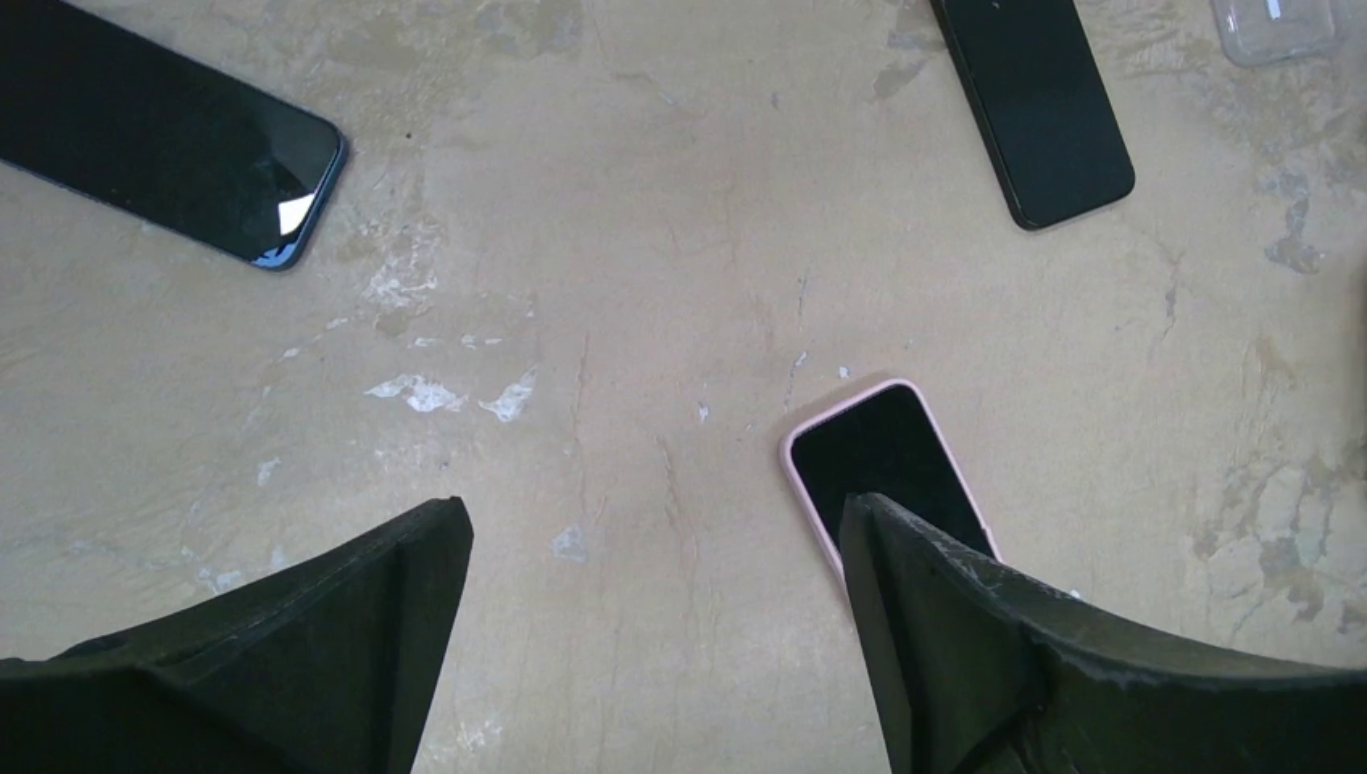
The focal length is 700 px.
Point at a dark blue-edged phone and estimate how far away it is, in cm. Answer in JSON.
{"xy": [162, 137], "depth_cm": 29.0}
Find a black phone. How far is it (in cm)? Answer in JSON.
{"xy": [1032, 104], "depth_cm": 35.2}
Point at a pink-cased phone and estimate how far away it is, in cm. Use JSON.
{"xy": [879, 460], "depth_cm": 32.4}
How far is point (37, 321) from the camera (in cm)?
28.4
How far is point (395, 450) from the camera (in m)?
0.30
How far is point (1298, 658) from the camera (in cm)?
36.5
